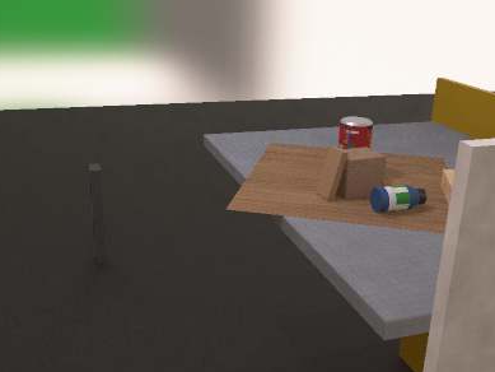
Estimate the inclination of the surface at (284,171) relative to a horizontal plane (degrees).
0°.
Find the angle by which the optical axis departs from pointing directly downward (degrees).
70°.
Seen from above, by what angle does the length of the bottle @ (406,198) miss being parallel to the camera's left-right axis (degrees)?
16°.
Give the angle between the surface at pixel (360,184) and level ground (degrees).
90°.
